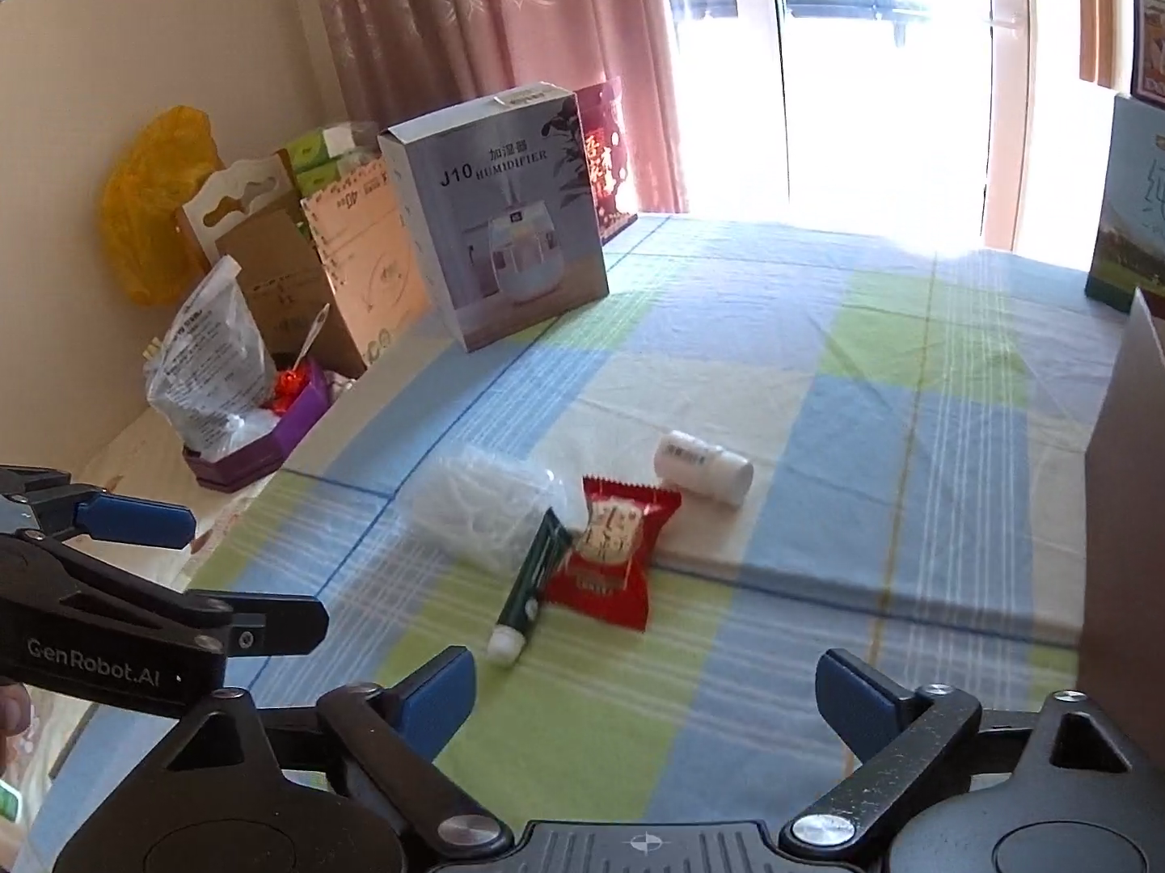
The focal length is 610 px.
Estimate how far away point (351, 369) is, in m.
1.06
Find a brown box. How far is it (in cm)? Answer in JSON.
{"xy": [1156, 566], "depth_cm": 15.4}
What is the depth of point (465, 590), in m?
0.30
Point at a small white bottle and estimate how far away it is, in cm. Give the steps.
Location: (711, 471)
Edge pixels: (655, 451), (750, 485)
Span in the image = sqrt((750 - 655)^2 + (485 - 451)^2) = 101 px
Real span: about 5.1 cm
Distance = focal length * real span / span in the image = 610 * 5.1 / 101 = 30.8 cm
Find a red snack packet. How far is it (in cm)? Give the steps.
Location: (599, 580)
Edge pixels: (593, 616), (630, 484)
Span in the image = sqrt((630 - 593)^2 + (616 - 484)^2) = 137 px
Real span: about 6.7 cm
Distance = focal length * real span / span in the image = 610 * 6.7 / 137 = 29.8 cm
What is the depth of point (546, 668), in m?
0.26
